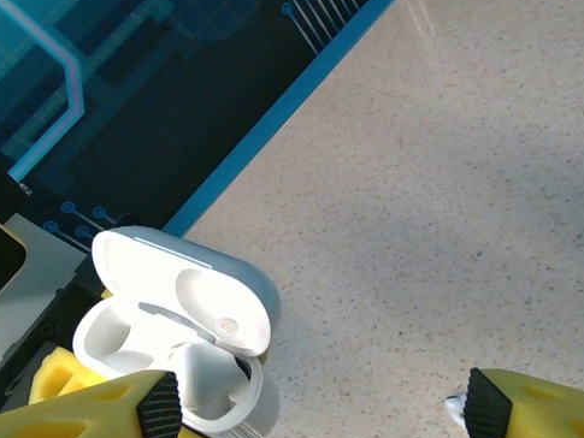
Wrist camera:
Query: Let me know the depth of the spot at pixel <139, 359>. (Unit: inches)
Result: It's about 5.0 inches away.
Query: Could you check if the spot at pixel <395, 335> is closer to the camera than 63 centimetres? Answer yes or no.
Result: Yes.
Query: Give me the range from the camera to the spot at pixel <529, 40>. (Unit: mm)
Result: That's 550 millimetres.
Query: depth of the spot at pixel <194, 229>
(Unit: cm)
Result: I'd estimate 71.0 centimetres.
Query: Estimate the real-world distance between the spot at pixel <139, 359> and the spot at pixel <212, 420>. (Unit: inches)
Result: About 1.2 inches, straight-line.
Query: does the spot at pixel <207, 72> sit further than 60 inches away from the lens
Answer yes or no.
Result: No.
